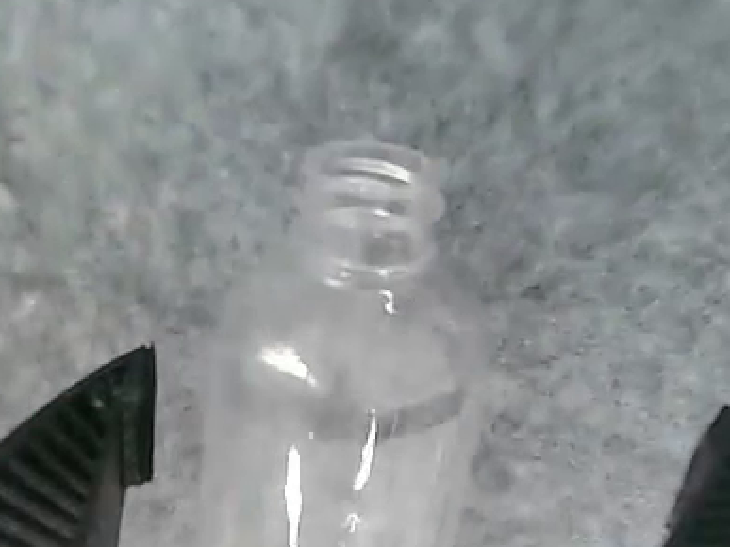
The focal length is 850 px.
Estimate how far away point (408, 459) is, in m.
0.142
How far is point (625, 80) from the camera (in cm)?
12.5
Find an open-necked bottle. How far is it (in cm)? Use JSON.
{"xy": [344, 359], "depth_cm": 13.4}
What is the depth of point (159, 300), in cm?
14.7
